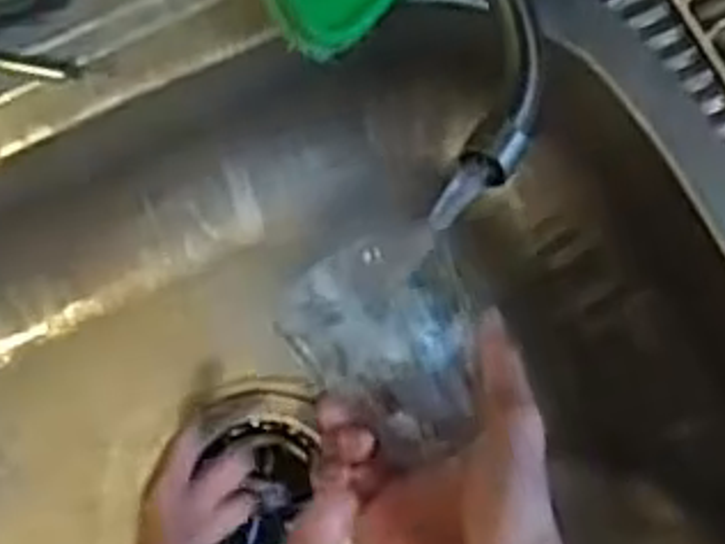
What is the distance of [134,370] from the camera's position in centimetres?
69.7

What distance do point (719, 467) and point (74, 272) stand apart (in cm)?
34.3

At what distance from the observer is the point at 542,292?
0.691 meters

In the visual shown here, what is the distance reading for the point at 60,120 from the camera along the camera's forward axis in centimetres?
58.6

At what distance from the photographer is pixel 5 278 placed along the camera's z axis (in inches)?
26.80

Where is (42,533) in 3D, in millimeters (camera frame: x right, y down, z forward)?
(-167, 136, 678)

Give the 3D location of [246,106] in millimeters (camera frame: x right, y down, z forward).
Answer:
(-62, -89, 691)

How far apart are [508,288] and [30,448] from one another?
266 millimetres

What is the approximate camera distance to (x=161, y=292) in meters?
0.700

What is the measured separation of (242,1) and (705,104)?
8.62 inches

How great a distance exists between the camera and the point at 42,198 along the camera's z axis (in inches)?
26.85

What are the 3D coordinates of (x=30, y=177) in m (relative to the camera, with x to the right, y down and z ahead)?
(-0.175, -0.050, 0.679)

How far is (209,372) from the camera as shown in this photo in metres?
0.701

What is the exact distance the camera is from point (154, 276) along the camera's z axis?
2.296ft

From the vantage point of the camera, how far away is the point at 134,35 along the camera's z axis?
0.588 metres

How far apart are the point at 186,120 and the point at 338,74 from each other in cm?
8.5
